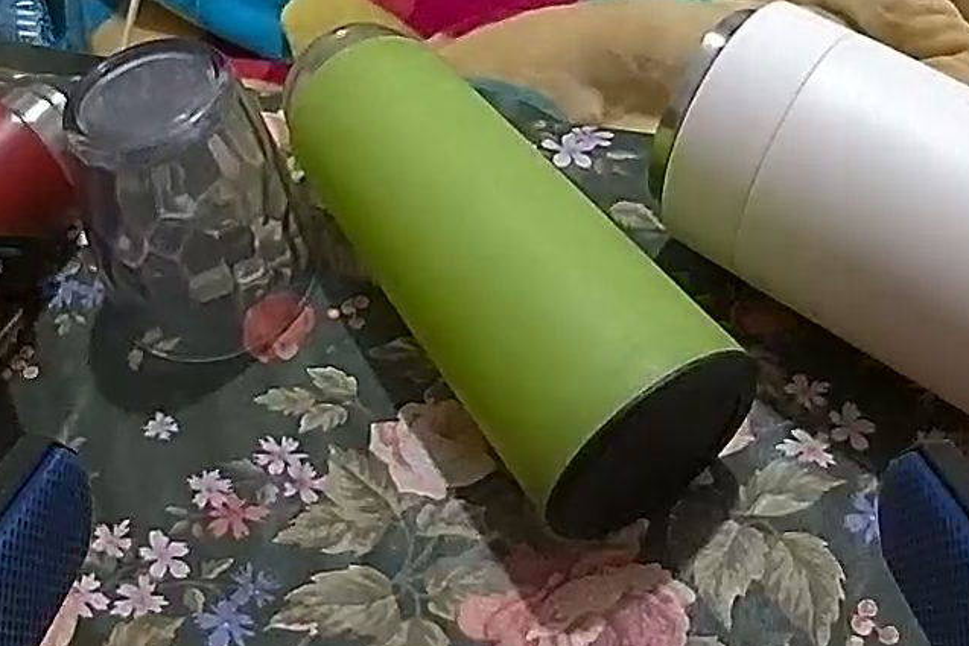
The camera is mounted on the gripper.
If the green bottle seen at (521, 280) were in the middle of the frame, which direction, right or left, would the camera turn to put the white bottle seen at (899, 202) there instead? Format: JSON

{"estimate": "right"}

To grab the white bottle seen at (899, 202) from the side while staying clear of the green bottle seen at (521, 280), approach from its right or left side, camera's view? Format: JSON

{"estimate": "right"}

